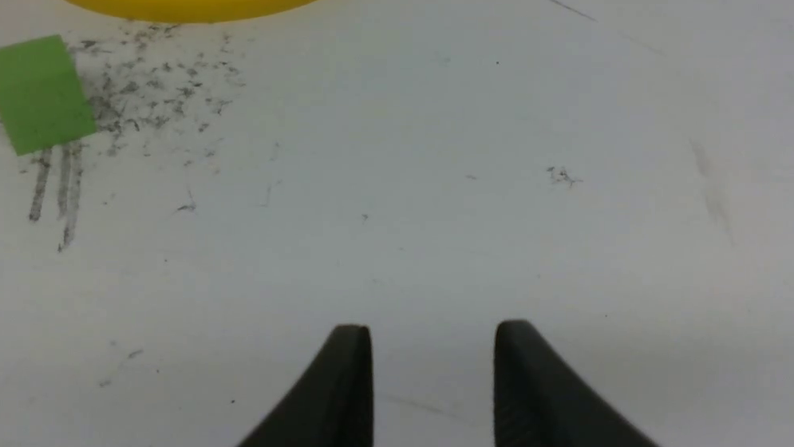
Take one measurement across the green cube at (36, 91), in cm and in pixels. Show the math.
Actual size ≈ 4.7 cm
Opposite edges: (18, 43), (56, 144)
Apparent size = √((56 - 18)² + (144 - 43)²) = 108 px
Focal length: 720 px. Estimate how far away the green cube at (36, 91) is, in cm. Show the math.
Distance from the camera = focal length · actual size / apparent size = 720 · 4.7 / 108 = 31.3 cm
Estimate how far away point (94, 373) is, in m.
0.246
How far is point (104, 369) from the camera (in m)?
0.248
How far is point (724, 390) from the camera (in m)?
0.253
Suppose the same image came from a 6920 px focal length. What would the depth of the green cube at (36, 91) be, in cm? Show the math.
Distance from the camera = focal length · actual size / apparent size = 6920 · 4.7 / 108 = 301.1 cm
